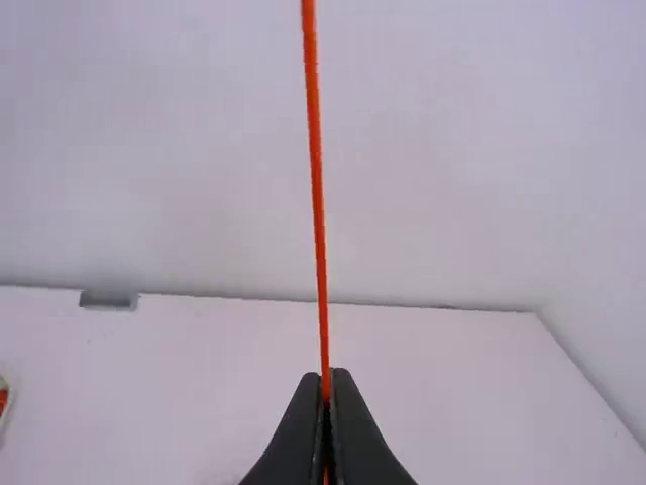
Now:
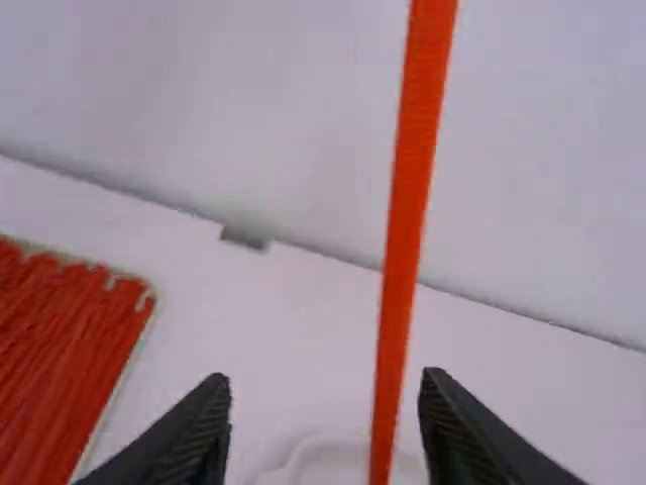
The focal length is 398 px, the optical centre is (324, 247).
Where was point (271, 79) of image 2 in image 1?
[99, 133]
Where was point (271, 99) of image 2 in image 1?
[104, 153]
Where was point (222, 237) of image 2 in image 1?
[81, 304]
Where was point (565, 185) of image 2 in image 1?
[399, 187]
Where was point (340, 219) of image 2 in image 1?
[208, 258]
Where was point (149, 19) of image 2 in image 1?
out of view
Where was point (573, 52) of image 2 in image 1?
[373, 77]
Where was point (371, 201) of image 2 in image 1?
[234, 234]
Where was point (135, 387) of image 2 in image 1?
out of view
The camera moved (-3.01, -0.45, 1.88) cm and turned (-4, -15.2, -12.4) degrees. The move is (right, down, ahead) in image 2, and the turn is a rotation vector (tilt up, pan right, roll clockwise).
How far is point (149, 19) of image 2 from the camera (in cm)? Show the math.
Same point in image 1: out of view, so can't triangulate
Estimated depth ≈ 38.6 cm
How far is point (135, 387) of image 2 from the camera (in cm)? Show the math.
Same point in image 1: out of view, so can't triangulate
Estimated depth ≈ 37.2 cm
